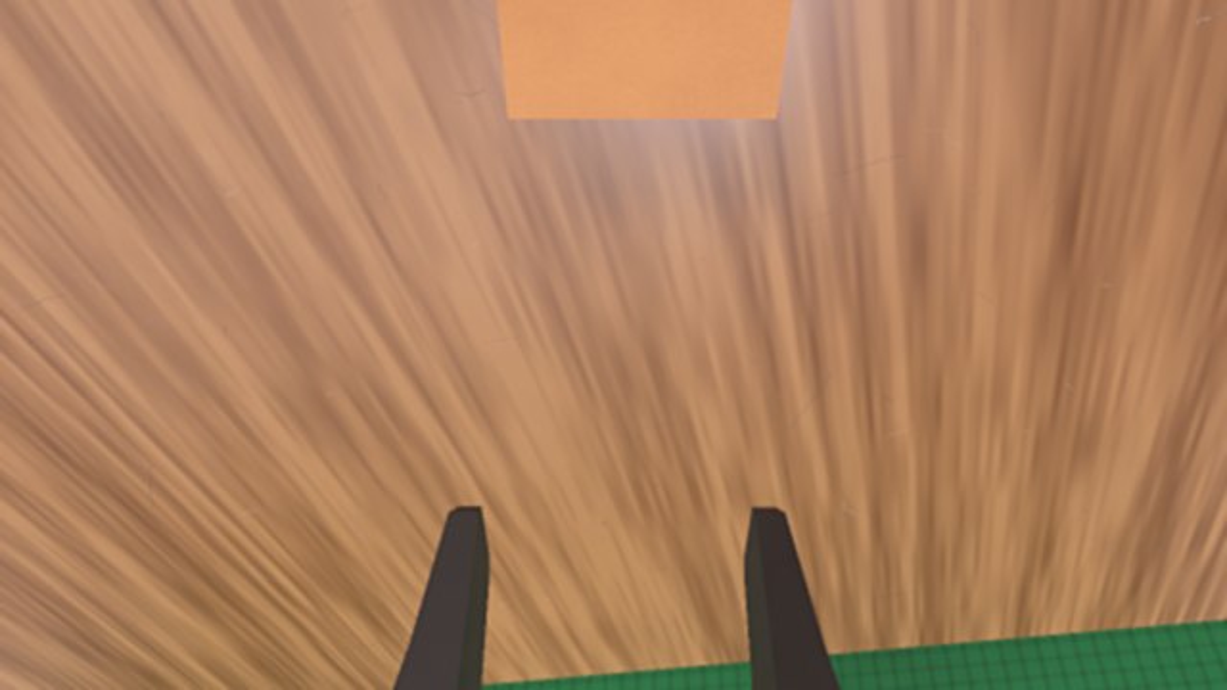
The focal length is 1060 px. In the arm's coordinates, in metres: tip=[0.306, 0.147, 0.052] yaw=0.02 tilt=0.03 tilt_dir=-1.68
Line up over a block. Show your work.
Block: at (643, 58)
Spot straight below the gripper: (619, 29)
Offset right in the image ≈ 0.004 m
Offset up in the image ≈ 0.012 m (measured in the arm's xy plane; from this camera angle, the point appears below the landing spot)
Image right, in the arm's axes = (cos(yaw), sin(yaw)) = (cos(0.02), sin(0.02)) = (1.000, 0.020)
Image up, in the arm's axes = (-sin(yaw), cos(yaw)) = (-0.020, 1.000)
Move = offset right × image right + offset up × image up = 0.004 × (1.000, 0.020) + 0.012 × (-0.020, 1.000) = (0.004, 0.012) m
New position = tip + move = (0.306, 0.147) + (0.004, 0.012) = (0.310, 0.159) m
Length of the move = √(0.004² + 0.012²) = 0.013 m
Lined up before moving (within 0.02 m)? 0.013 < 0.02, so yes
